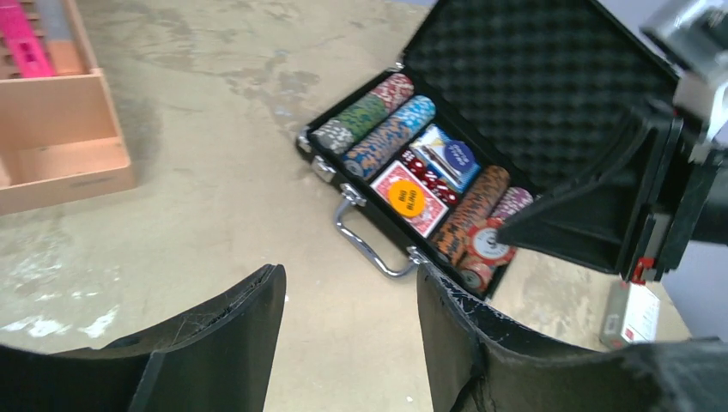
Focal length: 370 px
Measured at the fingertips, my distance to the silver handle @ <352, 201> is 27.1 cm.
